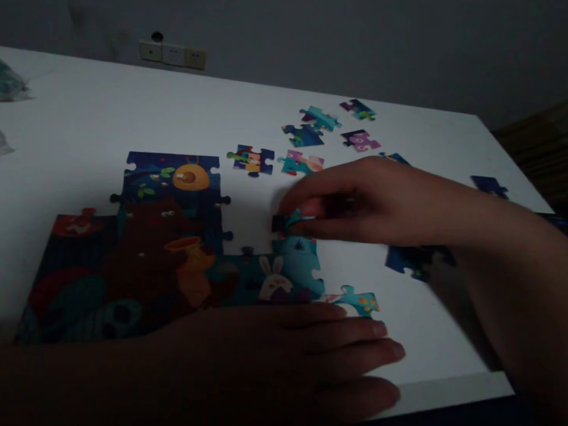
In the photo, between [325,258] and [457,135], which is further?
[457,135]

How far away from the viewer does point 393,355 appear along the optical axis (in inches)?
8.11

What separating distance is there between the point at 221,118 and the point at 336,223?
21.6cm

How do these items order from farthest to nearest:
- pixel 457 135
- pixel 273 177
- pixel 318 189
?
1. pixel 457 135
2. pixel 273 177
3. pixel 318 189

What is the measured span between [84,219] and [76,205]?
1.8cm

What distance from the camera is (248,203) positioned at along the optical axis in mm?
234

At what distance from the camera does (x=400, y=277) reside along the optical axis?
0.844 feet

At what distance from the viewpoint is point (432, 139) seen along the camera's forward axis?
1.304 ft

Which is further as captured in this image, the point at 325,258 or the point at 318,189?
the point at 325,258

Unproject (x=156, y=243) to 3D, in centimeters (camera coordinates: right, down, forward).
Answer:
(-10.6, 3.4, 18.5)

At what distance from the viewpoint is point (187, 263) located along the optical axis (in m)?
0.187

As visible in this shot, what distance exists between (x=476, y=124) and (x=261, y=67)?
3.447ft

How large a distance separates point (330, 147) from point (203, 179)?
0.175 metres

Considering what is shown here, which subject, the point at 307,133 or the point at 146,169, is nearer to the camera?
the point at 146,169

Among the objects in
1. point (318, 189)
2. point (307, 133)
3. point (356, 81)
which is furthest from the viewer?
point (356, 81)

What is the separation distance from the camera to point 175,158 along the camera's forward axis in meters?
0.228

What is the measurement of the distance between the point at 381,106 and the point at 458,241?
1.087 ft

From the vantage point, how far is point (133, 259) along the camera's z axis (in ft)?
0.568

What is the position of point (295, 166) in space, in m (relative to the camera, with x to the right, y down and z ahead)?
(0.012, -0.071, 0.277)

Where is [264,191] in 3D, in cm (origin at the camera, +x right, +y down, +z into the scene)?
(-2.1, -2.9, 24.7)

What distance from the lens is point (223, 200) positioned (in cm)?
22.6

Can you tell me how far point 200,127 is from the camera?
258 millimetres

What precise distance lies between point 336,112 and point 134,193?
12.25 inches
